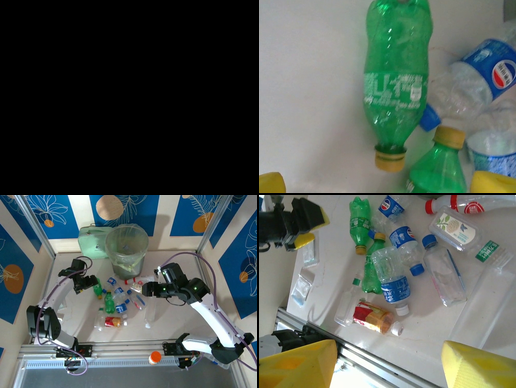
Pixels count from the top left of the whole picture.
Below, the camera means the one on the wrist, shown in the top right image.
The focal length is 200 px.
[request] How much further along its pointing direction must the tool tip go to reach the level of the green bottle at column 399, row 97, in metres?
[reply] Around 0.085 m
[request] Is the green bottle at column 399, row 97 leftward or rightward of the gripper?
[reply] Right
